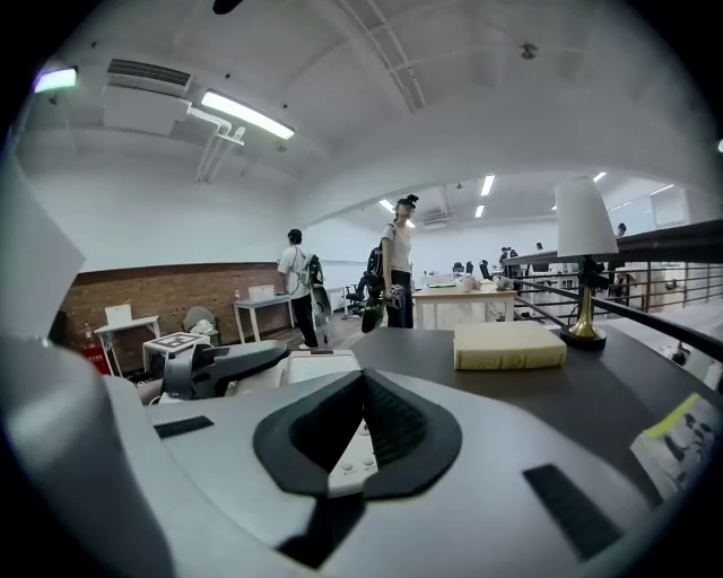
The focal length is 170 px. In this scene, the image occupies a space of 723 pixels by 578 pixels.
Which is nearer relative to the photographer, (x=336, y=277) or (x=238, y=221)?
(x=238, y=221)

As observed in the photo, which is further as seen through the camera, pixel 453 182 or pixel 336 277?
pixel 336 277

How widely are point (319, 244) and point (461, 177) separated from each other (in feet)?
10.913

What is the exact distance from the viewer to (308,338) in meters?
2.371

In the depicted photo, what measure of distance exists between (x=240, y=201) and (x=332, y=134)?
78.36 inches

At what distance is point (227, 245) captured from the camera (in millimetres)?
2386

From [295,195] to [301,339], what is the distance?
292.0 cm

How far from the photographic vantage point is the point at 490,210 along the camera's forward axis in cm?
465.8

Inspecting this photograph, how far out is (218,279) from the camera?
229.0 centimetres

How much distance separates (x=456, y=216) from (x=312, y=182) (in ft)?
15.861

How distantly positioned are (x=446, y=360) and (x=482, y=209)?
6287 millimetres

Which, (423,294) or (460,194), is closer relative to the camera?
(423,294)

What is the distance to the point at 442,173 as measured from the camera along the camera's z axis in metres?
1.872

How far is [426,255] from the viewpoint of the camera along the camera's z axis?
20.092 feet

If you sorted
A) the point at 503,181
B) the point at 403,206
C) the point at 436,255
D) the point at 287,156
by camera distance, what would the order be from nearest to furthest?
the point at 403,206 → the point at 287,156 → the point at 503,181 → the point at 436,255

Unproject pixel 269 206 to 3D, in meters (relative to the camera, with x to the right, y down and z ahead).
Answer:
(-1.859, -1.636, 2.965)

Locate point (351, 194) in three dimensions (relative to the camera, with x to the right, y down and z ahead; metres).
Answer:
(-0.173, -1.528, 2.584)

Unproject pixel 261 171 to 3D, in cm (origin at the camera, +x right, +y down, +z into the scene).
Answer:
(-189.9, -220.1, 255.5)

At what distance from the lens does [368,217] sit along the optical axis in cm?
577.8

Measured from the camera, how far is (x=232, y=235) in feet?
7.991

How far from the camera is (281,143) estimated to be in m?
1.804

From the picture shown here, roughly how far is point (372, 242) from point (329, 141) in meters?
3.992

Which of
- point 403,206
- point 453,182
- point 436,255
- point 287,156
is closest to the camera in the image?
point 403,206
